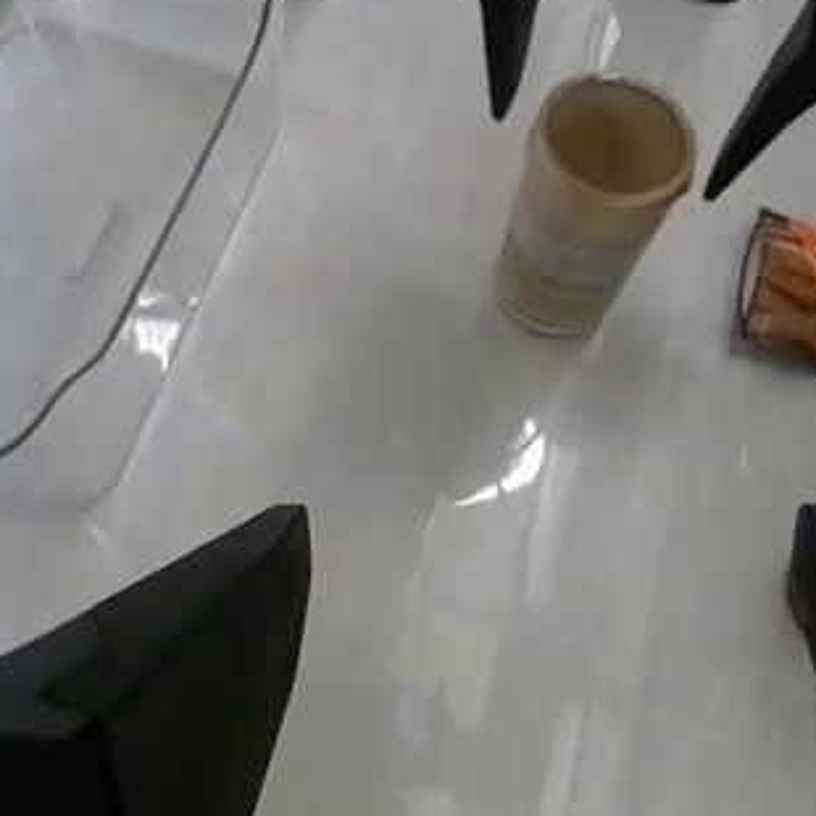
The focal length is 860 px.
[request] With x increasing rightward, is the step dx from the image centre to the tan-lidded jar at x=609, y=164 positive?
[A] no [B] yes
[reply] [B]
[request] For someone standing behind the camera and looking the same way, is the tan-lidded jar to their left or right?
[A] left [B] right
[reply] [B]
